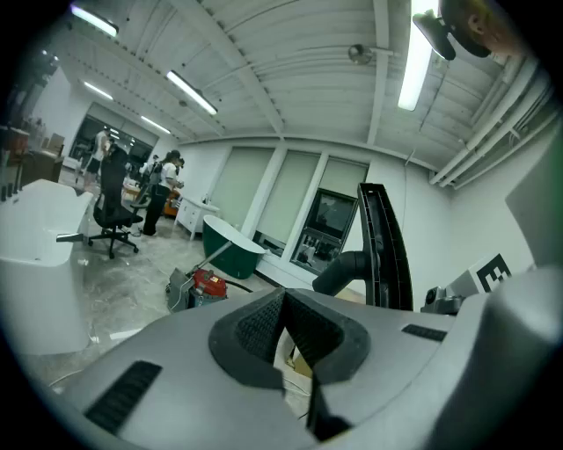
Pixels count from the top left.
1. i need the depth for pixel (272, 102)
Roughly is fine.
1.81 metres
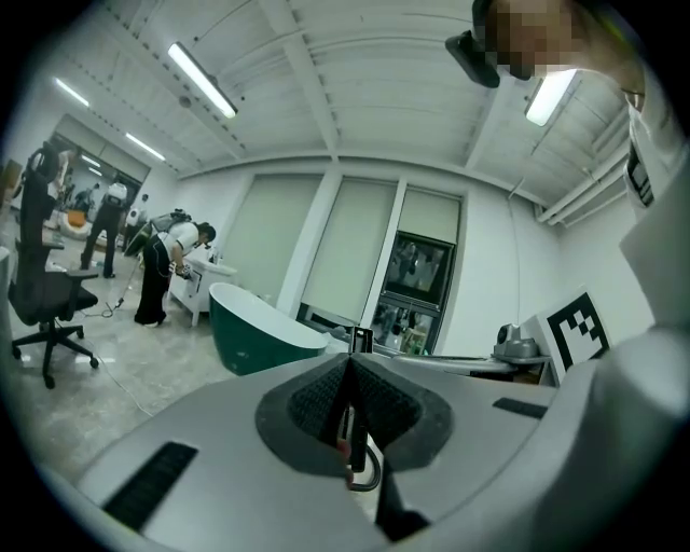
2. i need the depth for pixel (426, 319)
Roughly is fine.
1.73 metres
